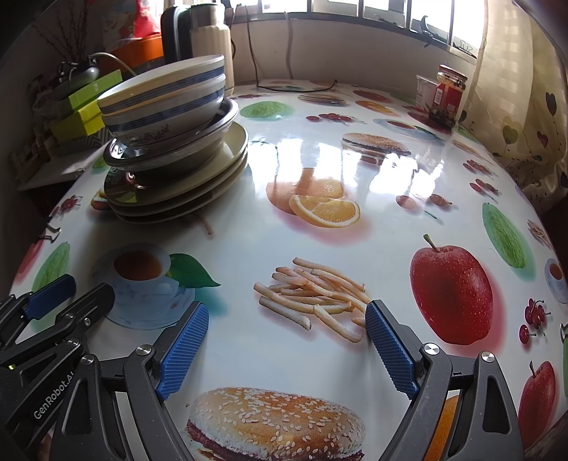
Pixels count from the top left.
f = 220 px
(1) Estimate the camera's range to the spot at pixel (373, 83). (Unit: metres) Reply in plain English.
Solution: The spot at pixel (373, 83) lies at roughly 0.507 m from the camera.
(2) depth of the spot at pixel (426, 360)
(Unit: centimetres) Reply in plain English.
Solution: From where the picture was taken, the spot at pixel (426, 360) is about 5.8 cm away.
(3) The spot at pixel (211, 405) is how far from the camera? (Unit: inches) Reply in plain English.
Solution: The spot at pixel (211, 405) appears at a camera distance of 3.2 in.
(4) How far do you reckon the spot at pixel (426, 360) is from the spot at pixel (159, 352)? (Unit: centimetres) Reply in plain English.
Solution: The straight-line distance between the spot at pixel (426, 360) and the spot at pixel (159, 352) is 10.0 cm.
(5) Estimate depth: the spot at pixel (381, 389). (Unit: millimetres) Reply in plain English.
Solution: The z-distance from the camera to the spot at pixel (381, 389) is 85 mm.
